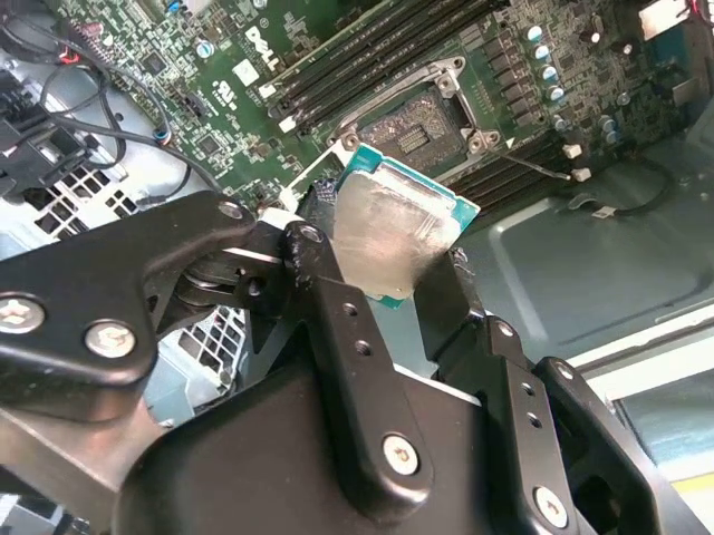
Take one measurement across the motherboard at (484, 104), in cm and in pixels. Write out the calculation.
Real span: about 32.8 cm
Edges: (164, 104), (685, 104)
Apparent span = 685 - 164 = 521 px
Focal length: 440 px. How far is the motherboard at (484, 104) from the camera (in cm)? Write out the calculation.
Depth = focal length * real span / apparent span = 440 * 32.8 / 521 = 27.7 cm
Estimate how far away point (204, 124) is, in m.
0.30
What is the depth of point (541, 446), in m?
0.08
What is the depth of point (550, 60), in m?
0.27
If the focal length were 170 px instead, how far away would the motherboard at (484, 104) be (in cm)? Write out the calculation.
Depth = focal length * real span / apparent span = 170 * 32.8 / 521 = 10.7 cm
